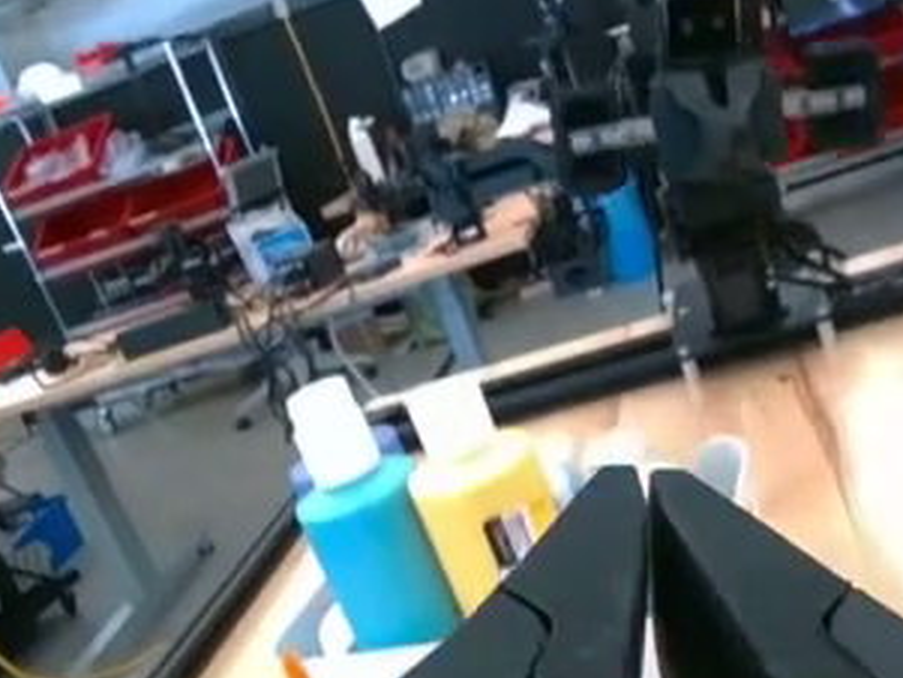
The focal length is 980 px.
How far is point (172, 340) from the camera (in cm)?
230.7
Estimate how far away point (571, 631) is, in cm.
6.8
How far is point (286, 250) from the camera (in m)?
2.490
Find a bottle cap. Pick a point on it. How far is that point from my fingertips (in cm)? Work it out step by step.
Where the fingertips would meet: at (647, 520), depth ≈ 11.0 cm
Bottle cap: at (340, 448), depth ≈ 36.6 cm
Forward = object depth − fingertip depth = 36.6 − 11.0 = 25.6 cm
Right of the fingertips ≈ -9.2 cm
Down from the fingertips ≈ 1.8 cm
Distance = √(forward² + right² + down²) = √(25.6² + (-9.2)² + 1.8²) = 27.3 cm
